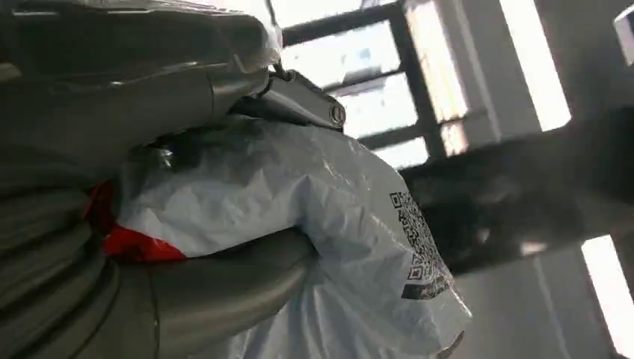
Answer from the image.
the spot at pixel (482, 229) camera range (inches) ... 13.2
